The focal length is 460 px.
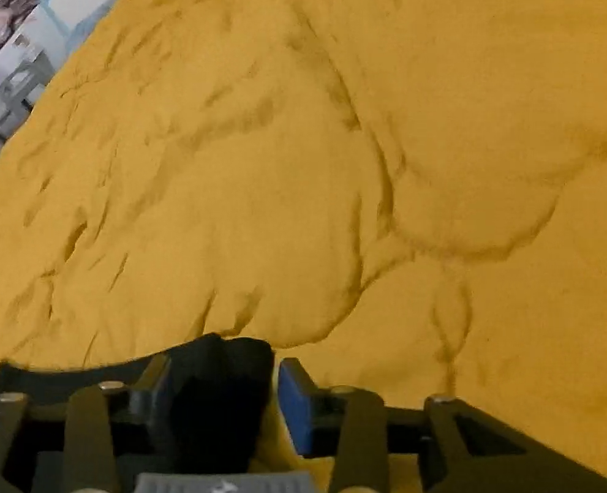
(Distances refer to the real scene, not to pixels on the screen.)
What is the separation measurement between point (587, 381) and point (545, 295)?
0.152ft

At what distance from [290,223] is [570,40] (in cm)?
26.0

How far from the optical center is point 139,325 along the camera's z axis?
33.8 centimetres

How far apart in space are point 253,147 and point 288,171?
0.075 metres

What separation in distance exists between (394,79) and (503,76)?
106 millimetres

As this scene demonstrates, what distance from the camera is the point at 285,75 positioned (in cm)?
50.1

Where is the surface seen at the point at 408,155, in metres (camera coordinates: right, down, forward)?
(0.071, -0.060, 0.297)

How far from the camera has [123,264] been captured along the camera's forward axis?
422 millimetres

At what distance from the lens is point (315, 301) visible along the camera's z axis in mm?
260

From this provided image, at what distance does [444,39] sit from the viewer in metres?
0.378

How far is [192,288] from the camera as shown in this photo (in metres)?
0.334

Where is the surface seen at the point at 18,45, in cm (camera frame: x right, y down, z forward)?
(-130.5, -98.4, 171.9)

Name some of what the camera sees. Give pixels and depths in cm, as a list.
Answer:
- wrinkled yellow bedspread (354, 154): 33.3 cm

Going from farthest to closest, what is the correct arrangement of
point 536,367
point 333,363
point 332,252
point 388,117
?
point 388,117 > point 332,252 > point 333,363 > point 536,367

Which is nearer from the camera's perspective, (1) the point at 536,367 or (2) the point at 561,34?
(1) the point at 536,367

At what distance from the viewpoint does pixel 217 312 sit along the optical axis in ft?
0.983

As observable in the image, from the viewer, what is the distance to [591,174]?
205mm
